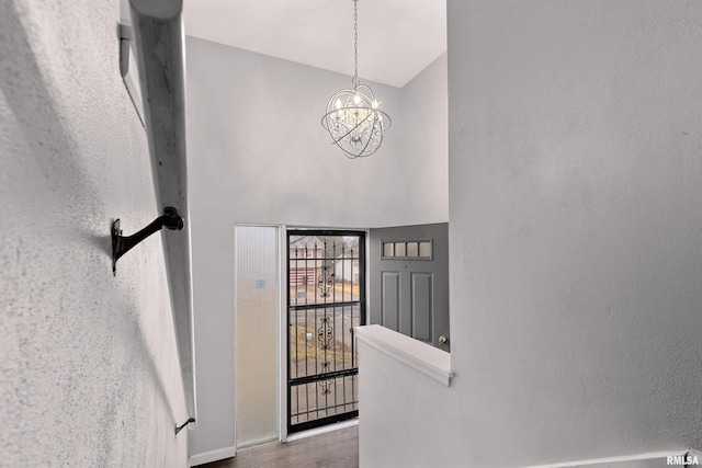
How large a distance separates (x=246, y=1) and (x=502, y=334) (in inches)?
106

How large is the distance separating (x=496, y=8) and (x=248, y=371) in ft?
10.1

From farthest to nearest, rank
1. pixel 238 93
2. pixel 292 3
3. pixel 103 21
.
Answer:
pixel 238 93
pixel 292 3
pixel 103 21

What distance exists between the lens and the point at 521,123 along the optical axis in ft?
3.48

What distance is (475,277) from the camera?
4.04ft

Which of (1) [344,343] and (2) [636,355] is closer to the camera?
(2) [636,355]

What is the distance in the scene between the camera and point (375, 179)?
11.6 feet

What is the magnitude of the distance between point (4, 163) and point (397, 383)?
1.77m

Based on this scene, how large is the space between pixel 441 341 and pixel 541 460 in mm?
1769

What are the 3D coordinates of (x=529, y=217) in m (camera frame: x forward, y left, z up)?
(1.03, -0.55, 0.05)

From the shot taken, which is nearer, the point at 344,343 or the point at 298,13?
the point at 298,13

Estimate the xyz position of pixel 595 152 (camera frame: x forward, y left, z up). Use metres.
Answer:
(0.86, -0.63, 0.21)

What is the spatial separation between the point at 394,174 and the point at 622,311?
2.98 metres

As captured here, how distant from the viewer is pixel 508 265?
3.60 feet

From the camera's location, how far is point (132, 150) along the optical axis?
0.58 m

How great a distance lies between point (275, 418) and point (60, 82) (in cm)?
336

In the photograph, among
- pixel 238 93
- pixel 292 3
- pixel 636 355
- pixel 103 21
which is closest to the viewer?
pixel 103 21

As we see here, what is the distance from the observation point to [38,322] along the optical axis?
247 mm

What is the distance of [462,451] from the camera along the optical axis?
1281mm

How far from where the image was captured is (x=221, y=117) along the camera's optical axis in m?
2.86

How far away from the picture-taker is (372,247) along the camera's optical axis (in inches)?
141

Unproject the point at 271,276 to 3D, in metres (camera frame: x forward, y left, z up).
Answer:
(3.12, 0.74, -0.40)

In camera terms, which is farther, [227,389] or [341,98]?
[341,98]
